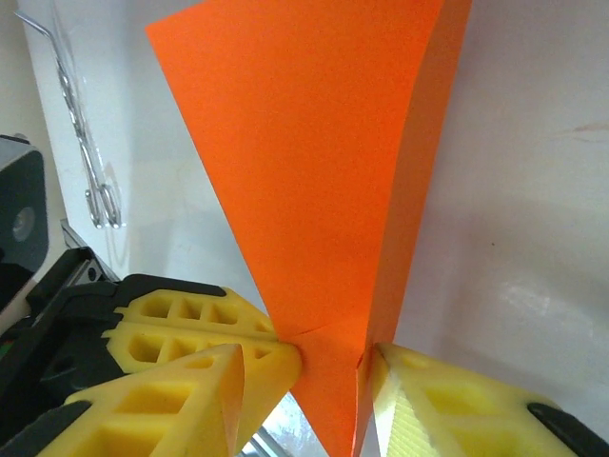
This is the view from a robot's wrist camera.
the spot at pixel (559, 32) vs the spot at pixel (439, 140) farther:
The spot at pixel (439, 140)
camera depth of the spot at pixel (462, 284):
12.3 cm
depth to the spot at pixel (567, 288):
10.1 cm
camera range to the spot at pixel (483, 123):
10.6 cm
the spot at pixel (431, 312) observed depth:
13.4 cm
